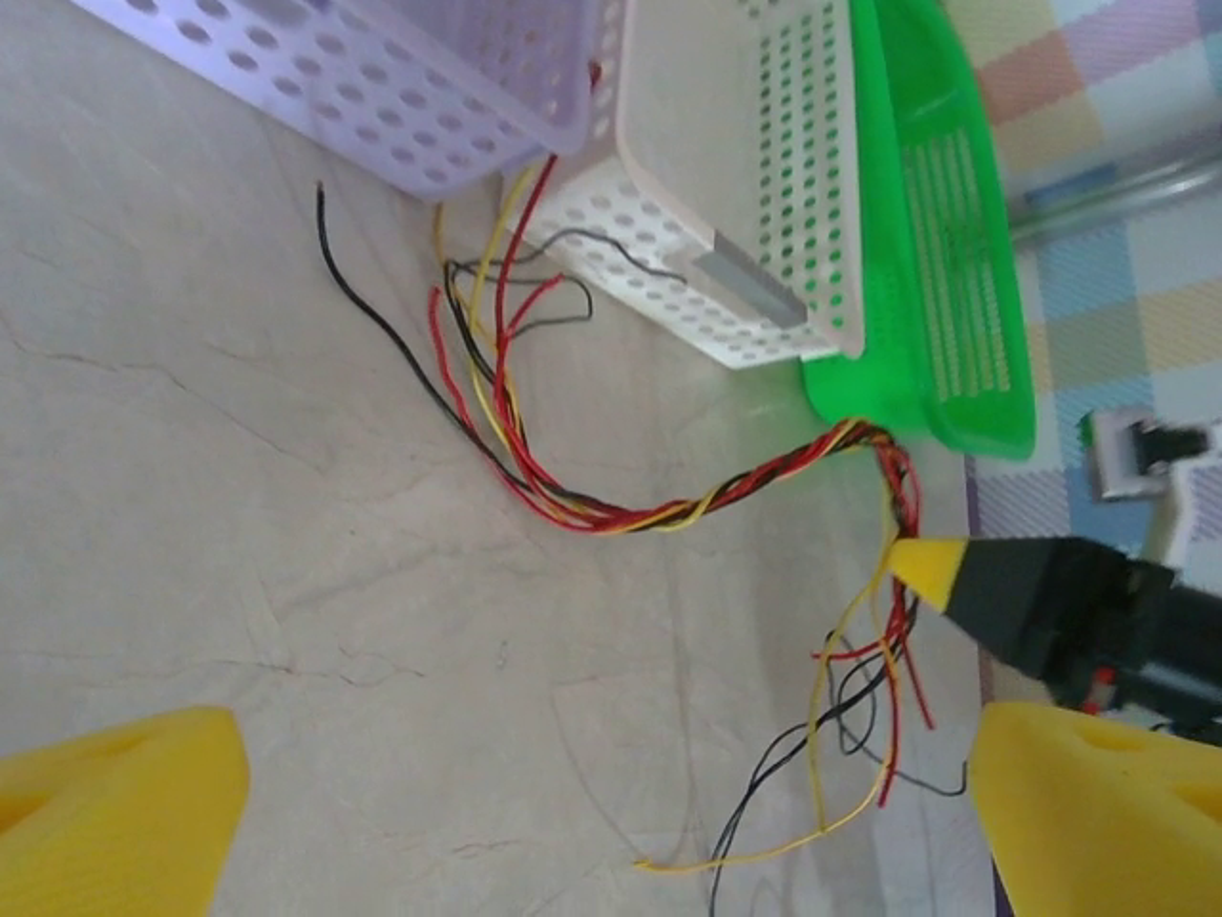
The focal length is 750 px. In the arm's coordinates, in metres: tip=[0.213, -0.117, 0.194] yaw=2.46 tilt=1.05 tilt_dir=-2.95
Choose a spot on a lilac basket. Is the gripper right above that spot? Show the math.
Lilac basket: at (434, 94)
Where the gripper would land: (127, 705)
Offset right in the picture ≈ 0.041 m
Offset up in the picture ≈ 0.191 m
Picture right, in the arm's axes = (cos(yaw), sin(yaw)) = (cos(2.46), sin(2.46)) = (-0.777, 0.630)
Picture up, in the arm's axes = (-sin(yaw), cos(yaw)) = (-0.630, -0.777)
Move = offset right × picture right + offset up × picture up = 0.041 × (-0.777, 0.630) + 0.191 × (-0.630, -0.777) = (-0.152, -0.123) m
New position = tip + move = (0.213, -0.117) + (-0.152, -0.123) = (0.061, -0.240) m
Length of the move = √((-0.152)² + (-0.123)²) = 0.196 m
Lined up (within 0.02 m)? 0.196 ≥ 0.02, so no
